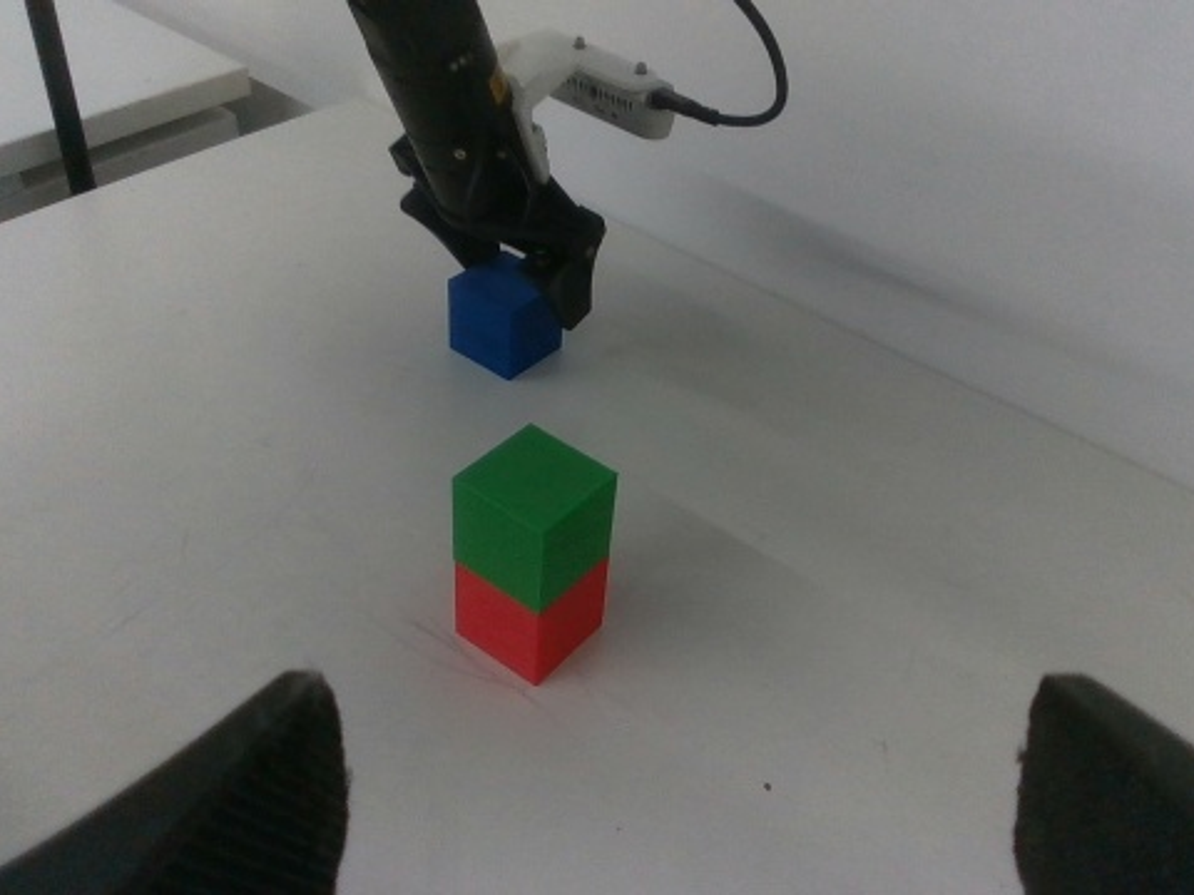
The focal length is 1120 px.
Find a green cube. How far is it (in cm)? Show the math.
Position in the image: (533, 493)
Edges: (464, 471), (600, 558)
Apparent size = √((600 − 464)² + (558 − 471)²) = 161 px
Real size ≈ 7.3 cm
Depth = focal length × real size / apparent size = 1120 × 7.3 / 161 = 50.8 cm
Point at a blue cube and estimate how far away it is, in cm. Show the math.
Position in the image: (506, 326)
Edges: (466, 269), (526, 370)
Apparent size = √((526 − 466)² + (370 − 269)²) = 117 px
Real size ≈ 7.1 cm
Depth = focal length × real size / apparent size = 1120 × 7.1 / 117 = 68.0 cm
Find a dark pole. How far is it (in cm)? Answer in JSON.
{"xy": [68, 110], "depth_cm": 84.3}
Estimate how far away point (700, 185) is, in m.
0.808
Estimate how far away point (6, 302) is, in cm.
70.0
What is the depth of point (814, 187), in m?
0.751
